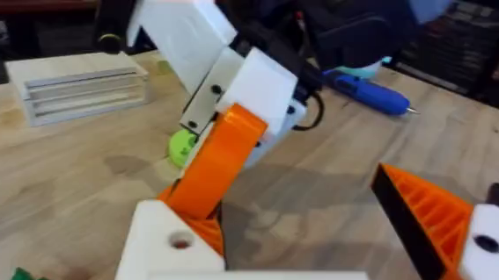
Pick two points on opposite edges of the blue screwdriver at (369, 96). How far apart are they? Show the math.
Actual span: about 4.4 cm
Edges: (367, 104), (374, 84)
Span in the image = sqrt((374 - 367)^2 + (104 - 84)^2) = 21 px
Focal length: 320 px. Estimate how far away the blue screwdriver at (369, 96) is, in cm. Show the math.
Distance from the camera = focal length * actual span / span in the image = 320 * 4.4 / 21 = 67.0 cm
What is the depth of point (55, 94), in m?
0.467
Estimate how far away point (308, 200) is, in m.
0.421
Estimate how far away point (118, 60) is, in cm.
54.7
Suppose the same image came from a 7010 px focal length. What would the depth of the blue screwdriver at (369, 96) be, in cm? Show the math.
Distance from the camera = focal length * actual span / span in the image = 7010 * 4.4 / 21 = 1468.8 cm
